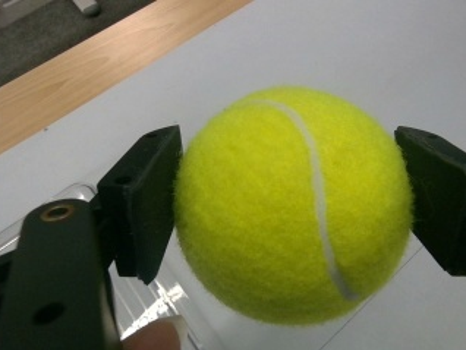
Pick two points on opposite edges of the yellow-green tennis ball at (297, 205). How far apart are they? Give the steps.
True size ≈ 6.8 cm
Edges: (175, 205), (411, 205)
Size in the image = 411 - 175 = 236 px
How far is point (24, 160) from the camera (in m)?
0.284
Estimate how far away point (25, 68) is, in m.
1.198
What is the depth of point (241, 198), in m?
0.079
